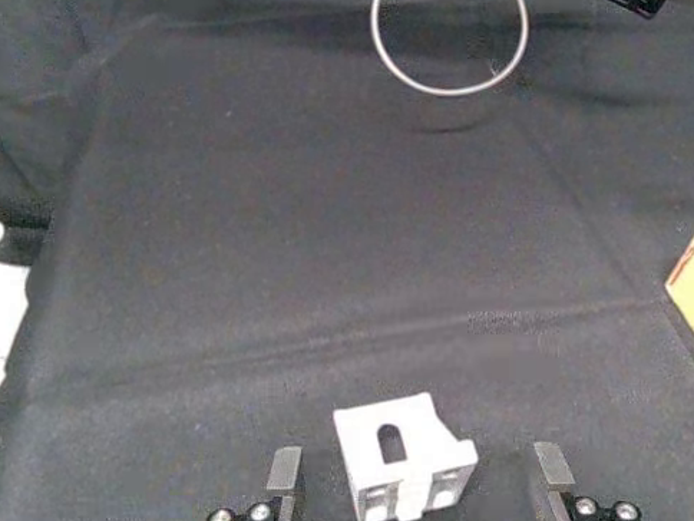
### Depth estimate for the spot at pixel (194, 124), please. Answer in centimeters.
Roughly 32.1 centimeters from the viewpoint.

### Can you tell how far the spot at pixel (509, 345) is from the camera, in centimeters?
22.8 centimeters or so.

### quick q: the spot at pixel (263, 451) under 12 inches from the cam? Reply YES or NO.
YES

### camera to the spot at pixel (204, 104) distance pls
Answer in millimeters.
I'd say 332 millimeters.

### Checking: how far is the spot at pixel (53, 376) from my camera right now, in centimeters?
The camera is 22.1 centimeters from the spot at pixel (53, 376).

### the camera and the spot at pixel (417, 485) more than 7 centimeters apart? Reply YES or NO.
YES

